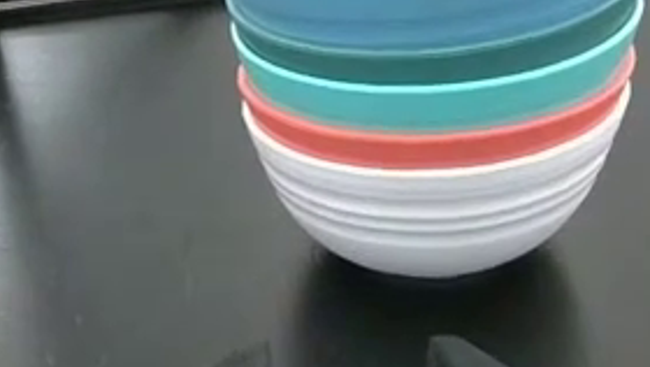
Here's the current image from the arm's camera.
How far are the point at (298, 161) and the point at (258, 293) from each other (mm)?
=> Straight line: 81 mm.
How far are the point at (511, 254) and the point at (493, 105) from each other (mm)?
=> Straight line: 72 mm.
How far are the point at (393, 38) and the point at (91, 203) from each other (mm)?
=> Straight line: 243 mm.
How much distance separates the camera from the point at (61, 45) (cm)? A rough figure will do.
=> 68 cm, roughly.
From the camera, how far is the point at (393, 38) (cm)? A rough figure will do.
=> Roughly 24 cm from the viewpoint.
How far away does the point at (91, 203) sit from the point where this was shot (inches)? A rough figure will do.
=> Maybe 16 in.
